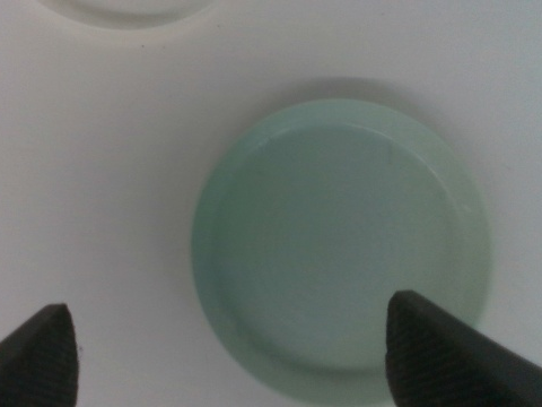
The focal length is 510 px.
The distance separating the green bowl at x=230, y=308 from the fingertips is 20.6 cm.
